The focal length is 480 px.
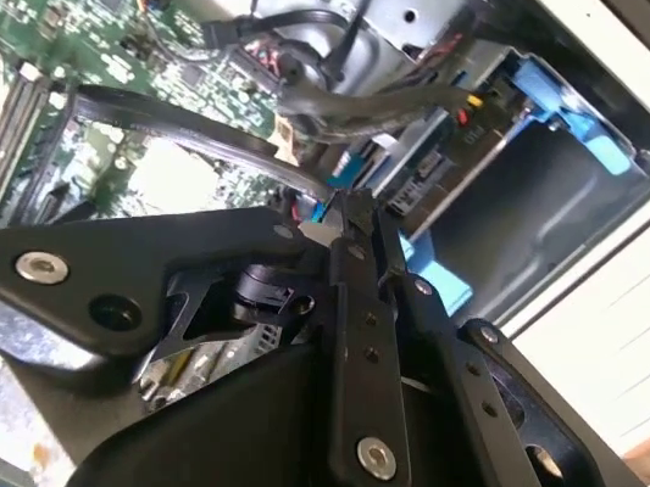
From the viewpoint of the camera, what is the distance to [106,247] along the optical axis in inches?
3.13

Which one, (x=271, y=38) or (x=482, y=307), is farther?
(x=271, y=38)

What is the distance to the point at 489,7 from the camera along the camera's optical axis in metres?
0.160

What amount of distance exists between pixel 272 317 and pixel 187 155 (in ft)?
0.768

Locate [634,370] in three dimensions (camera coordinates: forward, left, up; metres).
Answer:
(0.381, -0.253, -0.104)

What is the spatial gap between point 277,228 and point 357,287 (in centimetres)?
2.4

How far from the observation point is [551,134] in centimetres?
24.5

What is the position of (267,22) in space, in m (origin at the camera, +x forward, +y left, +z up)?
(0.265, 0.031, 0.121)

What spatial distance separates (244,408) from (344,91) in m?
0.261

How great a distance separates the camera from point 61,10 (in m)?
0.288

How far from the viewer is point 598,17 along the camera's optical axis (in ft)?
0.426

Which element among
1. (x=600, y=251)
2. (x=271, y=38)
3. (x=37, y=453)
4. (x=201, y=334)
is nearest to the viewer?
(x=37, y=453)

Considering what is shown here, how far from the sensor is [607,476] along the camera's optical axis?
8.1cm

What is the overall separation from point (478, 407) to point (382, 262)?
0.060 metres

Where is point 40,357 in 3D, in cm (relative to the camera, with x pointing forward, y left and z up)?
(6.5, 3.7, -1.5)

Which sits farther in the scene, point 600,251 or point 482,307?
point 482,307

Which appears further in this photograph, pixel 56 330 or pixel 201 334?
pixel 201 334

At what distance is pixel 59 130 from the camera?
31.6cm

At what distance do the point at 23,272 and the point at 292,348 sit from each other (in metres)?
0.044

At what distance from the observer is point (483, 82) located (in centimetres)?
15.6

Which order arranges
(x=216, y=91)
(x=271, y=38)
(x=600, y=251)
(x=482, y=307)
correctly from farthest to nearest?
1. (x=216, y=91)
2. (x=271, y=38)
3. (x=482, y=307)
4. (x=600, y=251)

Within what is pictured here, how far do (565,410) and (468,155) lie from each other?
3.61 inches

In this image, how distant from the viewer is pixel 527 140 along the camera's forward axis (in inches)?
10.39
